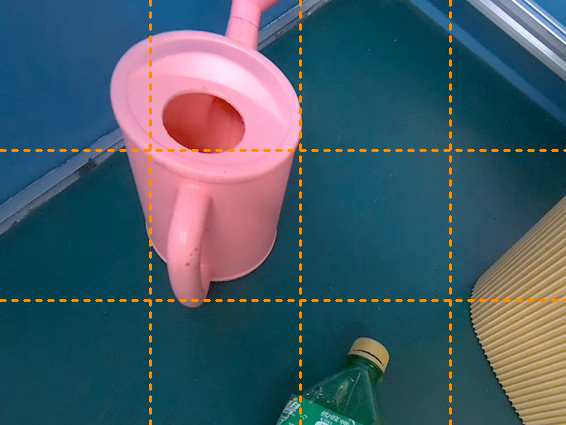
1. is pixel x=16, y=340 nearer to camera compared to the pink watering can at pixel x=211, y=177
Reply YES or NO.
NO
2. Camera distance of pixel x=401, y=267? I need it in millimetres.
approximately 324 mm
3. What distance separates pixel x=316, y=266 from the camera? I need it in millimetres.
approximately 311 mm
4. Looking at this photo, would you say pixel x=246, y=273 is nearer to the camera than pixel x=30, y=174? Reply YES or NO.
YES
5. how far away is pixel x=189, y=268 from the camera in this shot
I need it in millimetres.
approximately 203 mm
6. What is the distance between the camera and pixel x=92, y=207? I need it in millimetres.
approximately 307 mm
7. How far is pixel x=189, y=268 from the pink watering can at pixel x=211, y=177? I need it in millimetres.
approximately 44 mm
